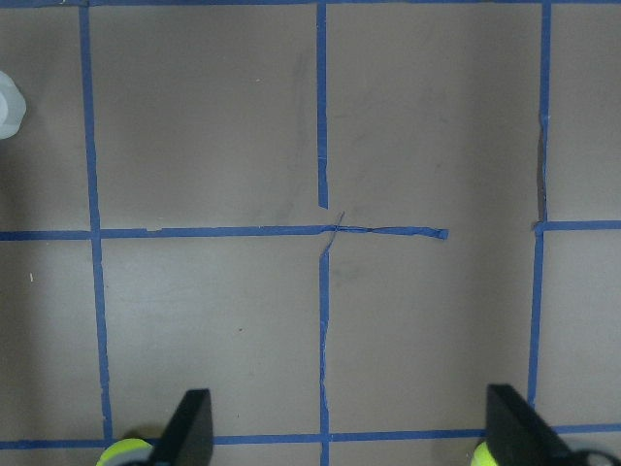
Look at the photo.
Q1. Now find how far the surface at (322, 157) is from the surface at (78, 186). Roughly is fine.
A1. Around 26 centimeters.

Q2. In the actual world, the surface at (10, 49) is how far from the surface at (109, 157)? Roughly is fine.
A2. Around 15 centimeters.

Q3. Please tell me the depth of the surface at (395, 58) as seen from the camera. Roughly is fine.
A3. Around 47 centimeters.

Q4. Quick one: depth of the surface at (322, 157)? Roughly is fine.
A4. Around 48 centimeters.

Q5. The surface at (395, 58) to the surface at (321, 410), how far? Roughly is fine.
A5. Around 39 centimeters.

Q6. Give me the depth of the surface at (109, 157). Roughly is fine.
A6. Around 47 centimeters.

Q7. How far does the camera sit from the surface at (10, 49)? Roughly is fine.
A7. Around 46 centimeters.

